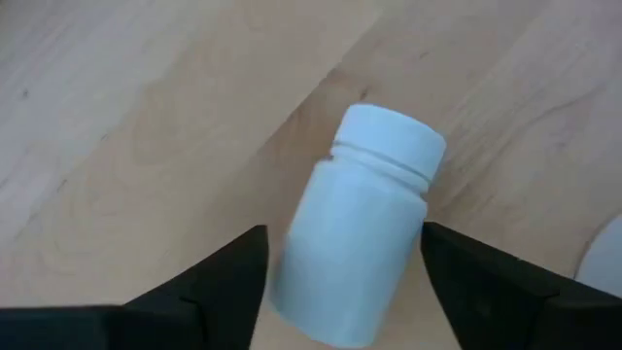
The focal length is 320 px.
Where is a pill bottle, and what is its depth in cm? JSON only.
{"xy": [362, 228], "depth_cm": 9.1}
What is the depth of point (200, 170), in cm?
12.4
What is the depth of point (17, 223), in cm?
12.1
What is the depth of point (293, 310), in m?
0.096
